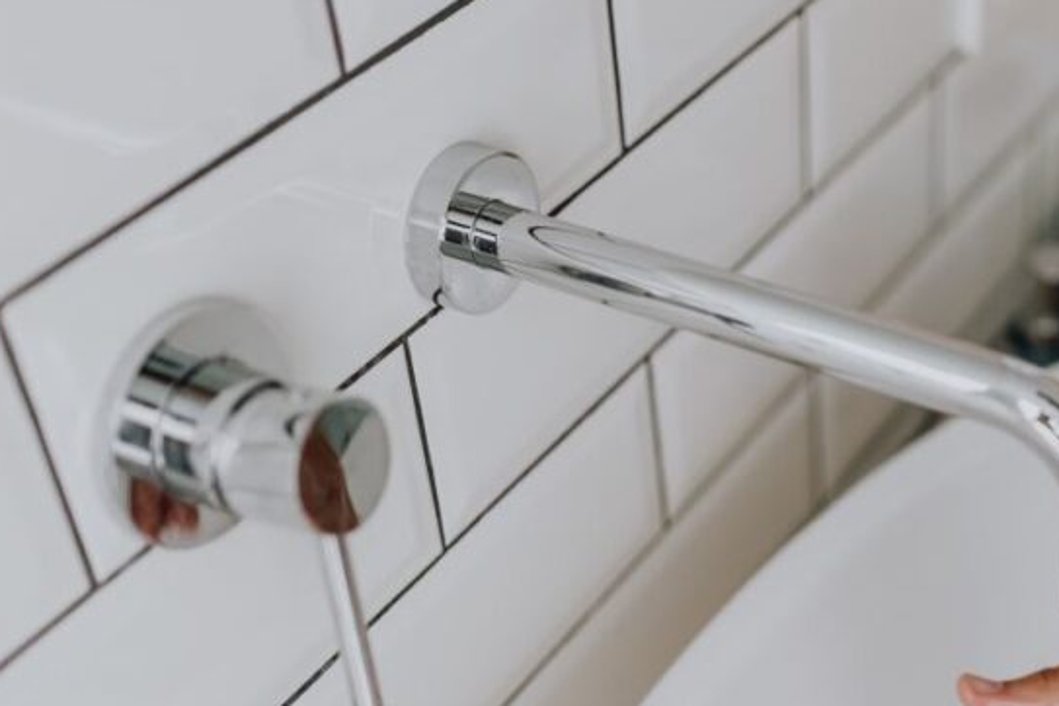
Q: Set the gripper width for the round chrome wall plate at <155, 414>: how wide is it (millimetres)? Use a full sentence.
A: The width of the round chrome wall plate at <155, 414> is 70 mm.
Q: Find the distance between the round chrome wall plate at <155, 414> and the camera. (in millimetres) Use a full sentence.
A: The round chrome wall plate at <155, 414> has a depth from the camera of 807 mm.
